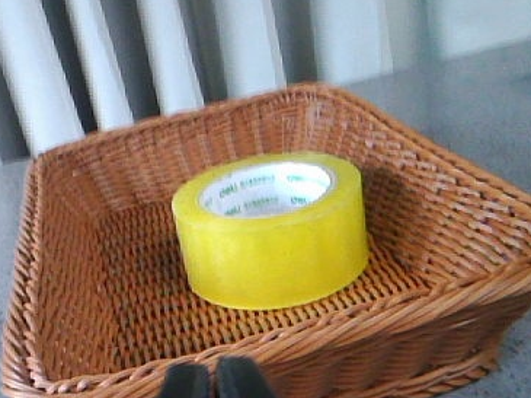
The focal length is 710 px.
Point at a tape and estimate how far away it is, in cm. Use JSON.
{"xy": [271, 226], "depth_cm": 36.2}
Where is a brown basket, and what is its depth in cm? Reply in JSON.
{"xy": [105, 311], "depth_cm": 40.3}
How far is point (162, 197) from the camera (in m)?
0.551
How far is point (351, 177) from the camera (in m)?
0.401
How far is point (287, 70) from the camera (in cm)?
78.5
